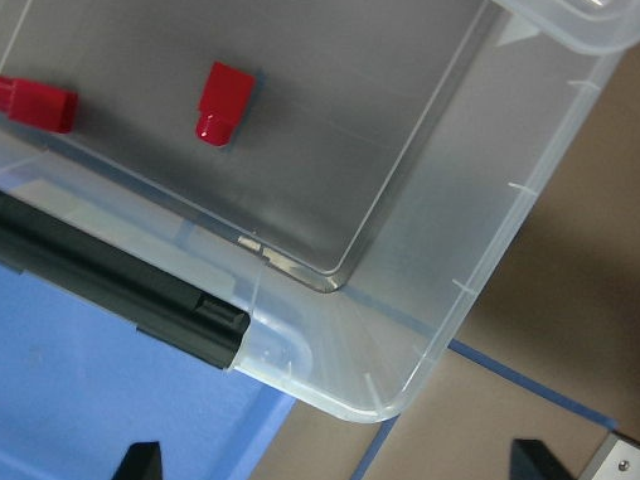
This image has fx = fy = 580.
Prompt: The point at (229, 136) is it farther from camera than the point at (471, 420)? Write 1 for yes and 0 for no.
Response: 0

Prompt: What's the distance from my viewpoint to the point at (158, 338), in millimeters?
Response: The distance from the camera to the point at (158, 338) is 323 mm.

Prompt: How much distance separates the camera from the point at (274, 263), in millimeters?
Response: The estimated depth of the point at (274, 263) from the camera is 487 mm.

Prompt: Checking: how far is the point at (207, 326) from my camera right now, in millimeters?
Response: The point at (207, 326) sits 320 mm from the camera.

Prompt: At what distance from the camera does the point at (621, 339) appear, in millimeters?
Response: The point at (621, 339) sits 534 mm from the camera.

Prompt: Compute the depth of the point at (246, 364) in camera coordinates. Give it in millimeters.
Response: The image puts the point at (246, 364) at a depth of 327 mm.

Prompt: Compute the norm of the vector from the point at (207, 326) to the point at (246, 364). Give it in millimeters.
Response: A string stretched from the point at (207, 326) to the point at (246, 364) would measure 31 mm.

